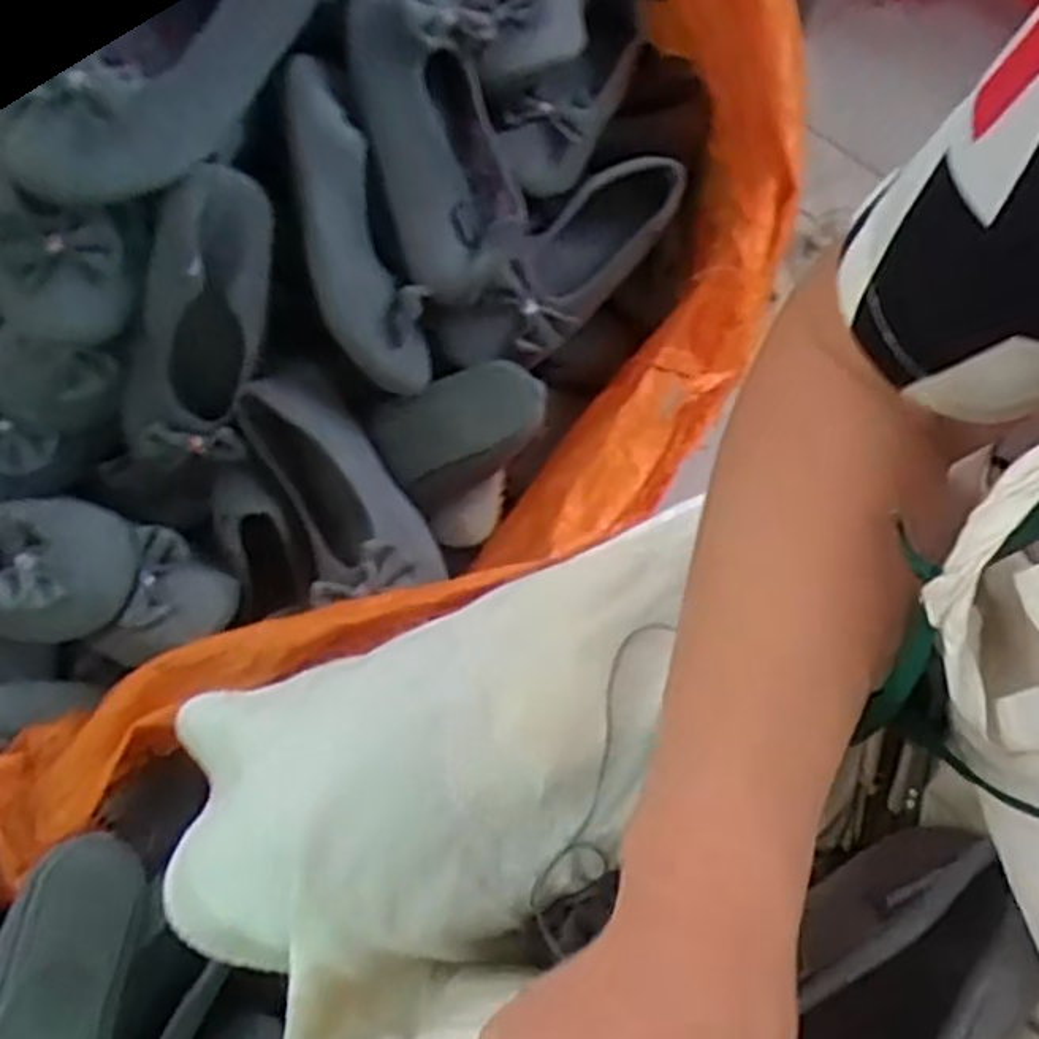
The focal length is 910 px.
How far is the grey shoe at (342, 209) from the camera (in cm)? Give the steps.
Edges: (294, 56), (411, 395)
Actual size across the line of sight ≈ 26.1 cm
Size in pixels = sqrt((411 - 294)^2 + (395 - 56)^2) = 359 px
Depth = focal length * actual size / size in pixels = 910 * 26.1 / 359 = 66.2 cm
